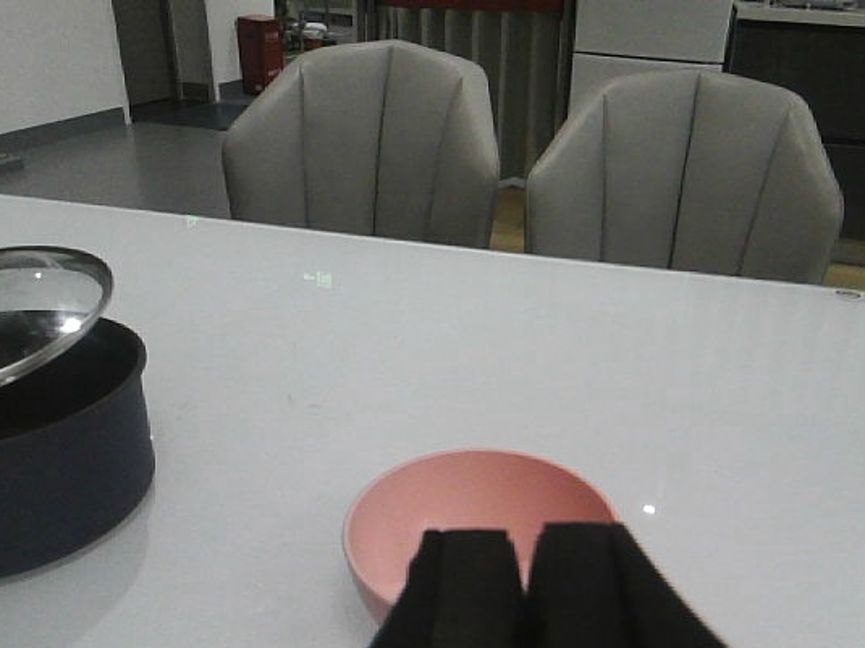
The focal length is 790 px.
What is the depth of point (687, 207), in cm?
131.9
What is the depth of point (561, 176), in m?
1.260
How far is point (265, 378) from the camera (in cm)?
63.2
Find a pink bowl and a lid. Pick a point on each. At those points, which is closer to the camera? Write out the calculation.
Pink bowl: pixel (458, 488), depth ≈ 44.7 cm
Lid: pixel (52, 291), depth ≈ 51.0 cm
Compare the depths: 44.7 < 51.0
Answer: pink bowl
